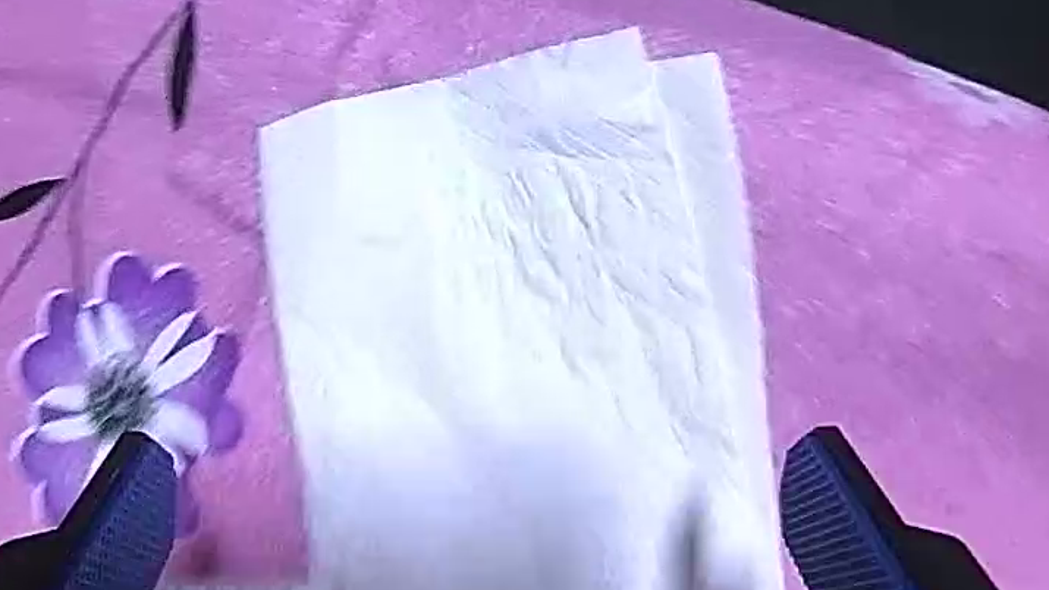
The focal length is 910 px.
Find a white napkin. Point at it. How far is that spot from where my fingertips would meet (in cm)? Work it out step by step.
Where the fingertips would meet: pixel (476, 464), depth ≈ 12.9 cm
White napkin: pixel (509, 257), depth ≈ 16.5 cm
Forward = object depth − fingertip depth = 16.5 − 12.9 = 3.6 cm
Right of the fingertips ≈ 0.6 cm
Down from the fingertips ≈ -2.9 cm
Distance = √(forward² + right² + down²) = √(3.6² + 0.6² + (-2.9)²) = 4.7 cm
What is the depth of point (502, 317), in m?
0.164
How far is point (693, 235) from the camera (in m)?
0.160
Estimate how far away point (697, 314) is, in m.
0.158
